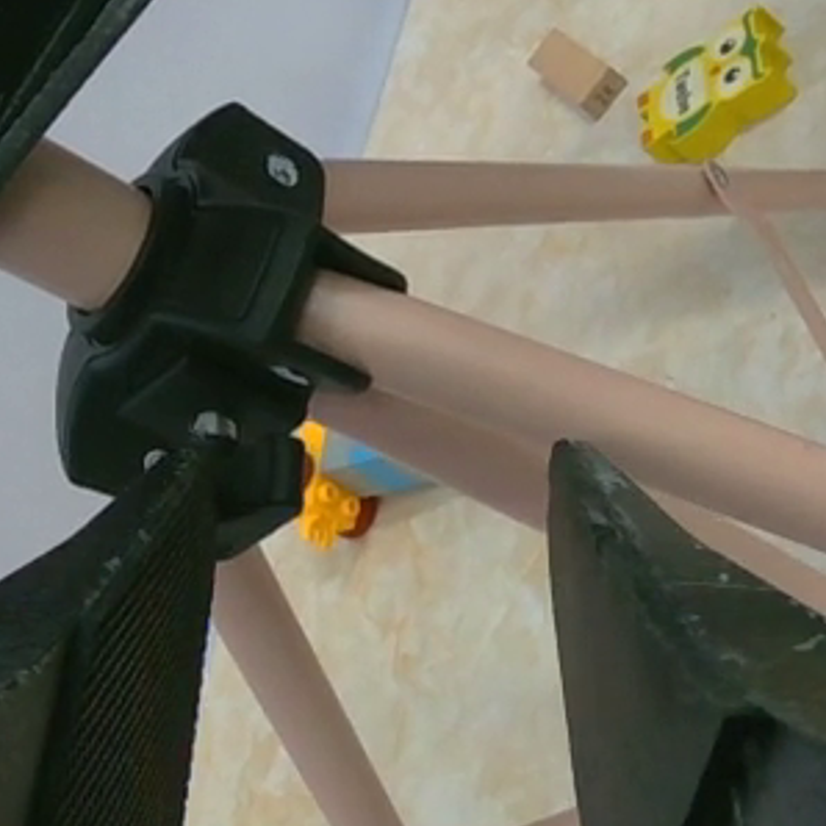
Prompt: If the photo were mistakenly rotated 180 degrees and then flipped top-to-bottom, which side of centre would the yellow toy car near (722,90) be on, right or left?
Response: left

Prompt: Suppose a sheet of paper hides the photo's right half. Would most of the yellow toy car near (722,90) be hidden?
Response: yes

